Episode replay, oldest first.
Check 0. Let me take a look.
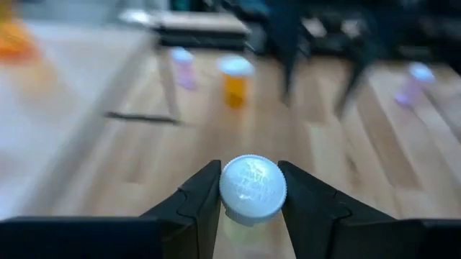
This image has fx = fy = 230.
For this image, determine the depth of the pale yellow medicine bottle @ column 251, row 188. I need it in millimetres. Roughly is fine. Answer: 86 mm
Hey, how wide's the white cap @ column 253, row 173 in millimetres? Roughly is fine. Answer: 26 mm
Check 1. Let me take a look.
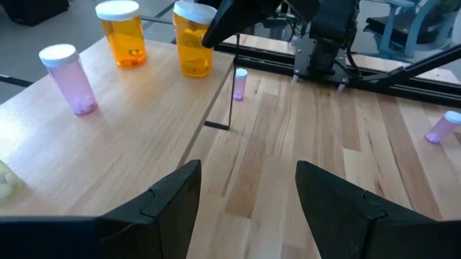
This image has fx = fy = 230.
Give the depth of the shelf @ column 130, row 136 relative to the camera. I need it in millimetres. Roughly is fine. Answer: 210 mm
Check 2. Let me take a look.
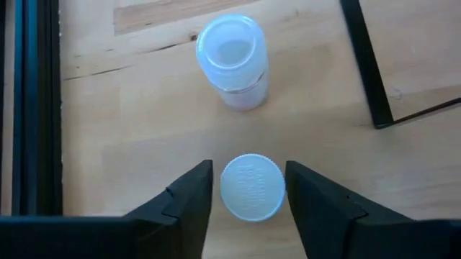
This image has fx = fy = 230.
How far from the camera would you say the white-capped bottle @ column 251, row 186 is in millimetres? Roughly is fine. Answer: 94 mm
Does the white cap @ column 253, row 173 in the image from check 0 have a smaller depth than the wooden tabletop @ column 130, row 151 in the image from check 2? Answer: yes
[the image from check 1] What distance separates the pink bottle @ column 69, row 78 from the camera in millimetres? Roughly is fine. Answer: 199 mm
